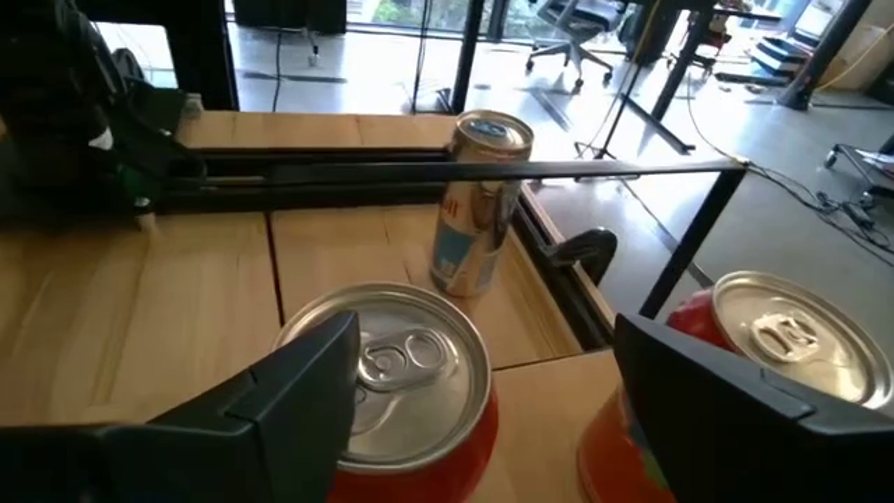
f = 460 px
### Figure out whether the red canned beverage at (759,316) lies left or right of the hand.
Right.

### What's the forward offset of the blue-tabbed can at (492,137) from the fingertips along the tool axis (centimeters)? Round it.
Approx. 20 cm.

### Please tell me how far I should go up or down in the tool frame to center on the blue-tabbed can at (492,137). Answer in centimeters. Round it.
Up by 2 cm.

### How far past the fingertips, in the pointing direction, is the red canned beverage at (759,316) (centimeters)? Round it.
Approx. 4 cm.

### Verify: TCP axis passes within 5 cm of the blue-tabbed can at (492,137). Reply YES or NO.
YES.

